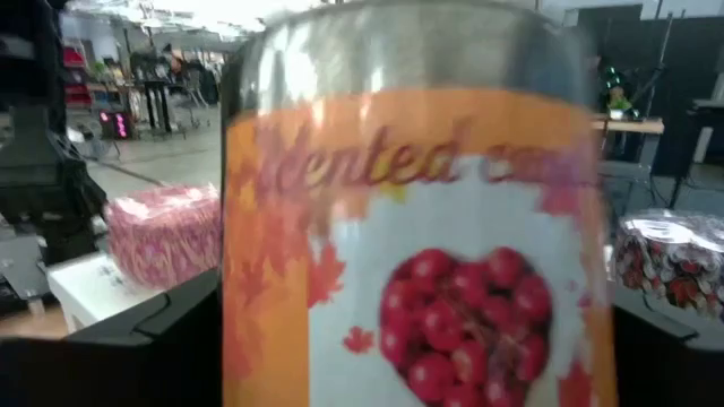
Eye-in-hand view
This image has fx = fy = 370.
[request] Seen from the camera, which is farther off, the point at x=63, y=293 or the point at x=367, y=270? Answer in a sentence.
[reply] Comparing the point at x=367, y=270 and the point at x=63, y=293, the more distant object is the point at x=63, y=293.
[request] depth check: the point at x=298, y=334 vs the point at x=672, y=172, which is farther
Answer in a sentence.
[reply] As for the point at x=298, y=334 and the point at x=672, y=172, the farther away is the point at x=672, y=172.
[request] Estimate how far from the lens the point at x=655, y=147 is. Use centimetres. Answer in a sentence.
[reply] The depth of the point at x=655, y=147 is 252.9 centimetres.
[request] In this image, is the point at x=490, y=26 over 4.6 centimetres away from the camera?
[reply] yep
